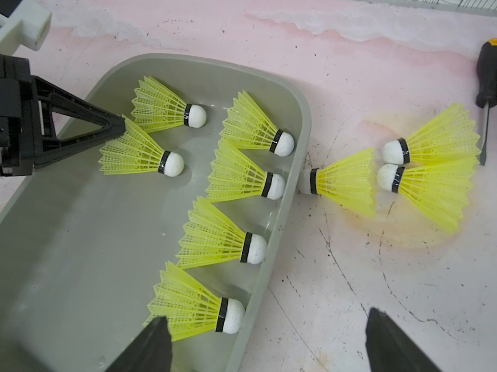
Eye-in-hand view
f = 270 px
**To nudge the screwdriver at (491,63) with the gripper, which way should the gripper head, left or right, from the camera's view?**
right

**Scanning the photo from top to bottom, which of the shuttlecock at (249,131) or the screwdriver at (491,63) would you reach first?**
the screwdriver

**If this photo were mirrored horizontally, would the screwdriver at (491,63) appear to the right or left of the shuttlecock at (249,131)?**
left

